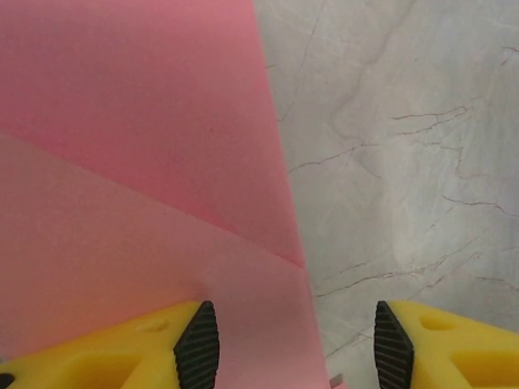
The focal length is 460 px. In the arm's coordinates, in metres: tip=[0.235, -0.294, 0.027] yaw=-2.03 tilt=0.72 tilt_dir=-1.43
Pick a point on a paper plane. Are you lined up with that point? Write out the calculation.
Paper plane: pixel (96, 161)
Where the gripper would land if lowered vertically: (264, 307)
Offset right in the picture ~ -0.034 m
Offset up in the picture ~ 0.035 m
Picture right, in the arm's axes = (cos(yaw), sin(yaw)) = (cos(-2.03), sin(-2.03)) = (-0.443, -0.896)
Picture up, in the arm's axes = (-sin(yaw), cos(yaw)) = (0.896, -0.443)
Move = offset right * picture right + offset up * picture up = -0.034 * (-0.443, -0.896) + 0.035 * (0.896, -0.443) = (0.046, 0.015) m
Target = tip + move = (0.235, -0.294) + (0.046, 0.015) = (0.281, -0.279) m
Length of the move = sqrt(0.046**2 + 0.015**2) = 0.048 m
Lined up (within 0.02 m)? 0.048 >= 0.02, so no
